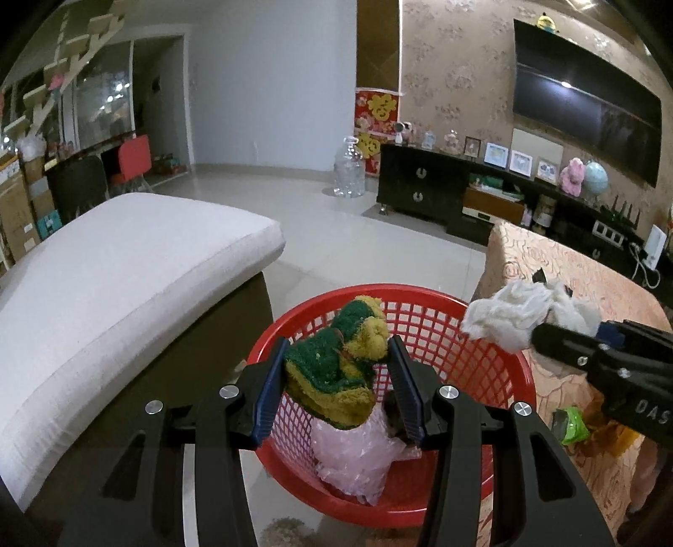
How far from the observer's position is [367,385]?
4.21 inches

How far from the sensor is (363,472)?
18.9cm

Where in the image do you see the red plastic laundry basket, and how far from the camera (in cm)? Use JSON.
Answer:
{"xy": [511, 381], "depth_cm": 15.5}

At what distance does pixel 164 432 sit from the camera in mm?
54

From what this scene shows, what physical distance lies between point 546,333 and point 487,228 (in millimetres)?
1383

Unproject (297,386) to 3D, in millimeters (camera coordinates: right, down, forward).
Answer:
(-17, 46, 106)

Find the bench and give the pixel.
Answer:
[589, 274]

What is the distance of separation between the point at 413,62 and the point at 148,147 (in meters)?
2.16

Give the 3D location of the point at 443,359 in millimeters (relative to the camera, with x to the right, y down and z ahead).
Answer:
(109, 81, 242)

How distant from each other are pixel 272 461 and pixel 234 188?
2.30 metres

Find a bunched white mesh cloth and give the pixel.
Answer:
(517, 318)

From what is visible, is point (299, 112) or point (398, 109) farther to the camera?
point (299, 112)

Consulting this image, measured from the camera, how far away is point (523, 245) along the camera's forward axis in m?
0.47

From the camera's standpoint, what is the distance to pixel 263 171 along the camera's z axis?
235.5 cm

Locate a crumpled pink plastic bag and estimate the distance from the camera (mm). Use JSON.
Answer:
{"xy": [358, 459], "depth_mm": 194}

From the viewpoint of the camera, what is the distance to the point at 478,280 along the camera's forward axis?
3.424 feet

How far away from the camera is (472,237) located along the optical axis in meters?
1.31

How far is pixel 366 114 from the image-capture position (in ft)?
5.27

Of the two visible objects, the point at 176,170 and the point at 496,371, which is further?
the point at 176,170

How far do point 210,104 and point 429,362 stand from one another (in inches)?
130.33
